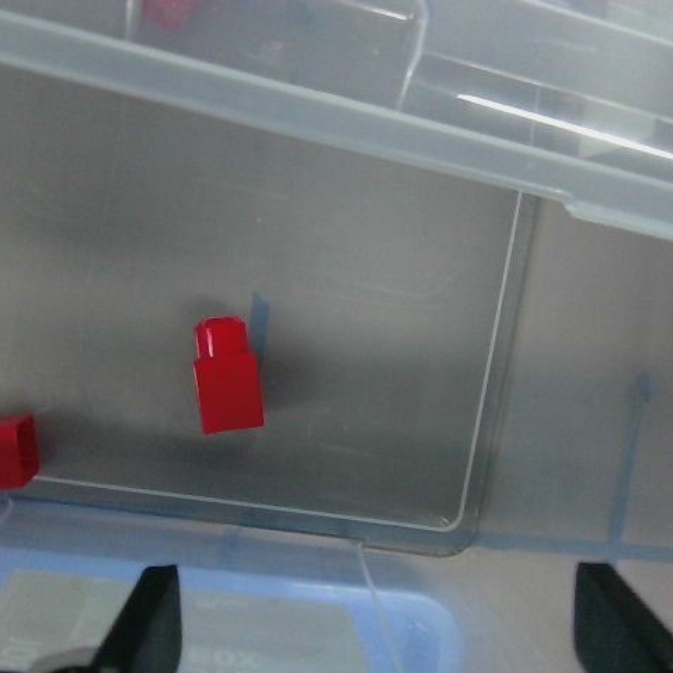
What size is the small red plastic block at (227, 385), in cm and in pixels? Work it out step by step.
True span ~ 5.7 cm
Endpoints: (217, 317), (234, 429)
Apparent span = sqrt((234 - 217)**2 + (429 - 317)**2) = 113 px
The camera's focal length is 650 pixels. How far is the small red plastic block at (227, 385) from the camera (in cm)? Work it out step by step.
Distance = focal length * true span / apparent span = 650 * 5.7 / 113 = 32.8 cm
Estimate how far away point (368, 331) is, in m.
0.368
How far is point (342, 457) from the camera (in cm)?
36.9
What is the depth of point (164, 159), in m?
0.344
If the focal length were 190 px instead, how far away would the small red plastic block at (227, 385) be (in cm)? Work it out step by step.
Distance = focal length * true span / apparent span = 190 * 5.7 / 113 = 9.6 cm
